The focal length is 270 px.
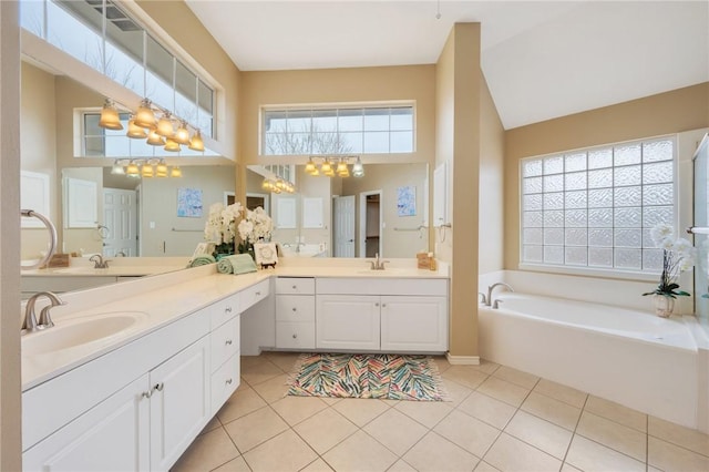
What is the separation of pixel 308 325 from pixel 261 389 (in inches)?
24.9

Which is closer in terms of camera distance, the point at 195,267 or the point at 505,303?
the point at 195,267

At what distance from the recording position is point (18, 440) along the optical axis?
0.54m

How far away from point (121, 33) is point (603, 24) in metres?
3.56

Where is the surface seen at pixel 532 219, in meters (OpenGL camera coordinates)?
(2.12, 0.19, -3.26)

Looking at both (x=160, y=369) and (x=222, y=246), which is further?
(x=222, y=246)

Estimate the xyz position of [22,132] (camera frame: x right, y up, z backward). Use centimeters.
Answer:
(-149, 47, -123)

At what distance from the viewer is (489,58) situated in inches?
108

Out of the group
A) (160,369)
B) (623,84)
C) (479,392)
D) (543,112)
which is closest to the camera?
(160,369)

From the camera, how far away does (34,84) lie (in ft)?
4.06

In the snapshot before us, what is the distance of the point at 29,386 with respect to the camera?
27.9 inches

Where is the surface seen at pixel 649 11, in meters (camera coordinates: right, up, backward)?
(2.24, 1.70, -2.07)

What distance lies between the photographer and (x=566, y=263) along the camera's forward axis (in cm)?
306

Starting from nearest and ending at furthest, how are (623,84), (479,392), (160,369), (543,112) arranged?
1. (160,369)
2. (479,392)
3. (623,84)
4. (543,112)

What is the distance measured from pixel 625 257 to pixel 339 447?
317cm

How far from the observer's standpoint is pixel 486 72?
288 centimetres

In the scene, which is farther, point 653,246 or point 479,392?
point 653,246

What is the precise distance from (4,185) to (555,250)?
3.96 metres

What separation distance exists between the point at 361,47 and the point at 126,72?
192 centimetres

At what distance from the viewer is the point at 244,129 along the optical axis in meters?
3.03

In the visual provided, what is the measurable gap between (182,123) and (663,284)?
418cm

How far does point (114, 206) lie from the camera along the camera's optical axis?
1665 millimetres

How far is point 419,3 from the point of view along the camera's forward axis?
7.00 feet
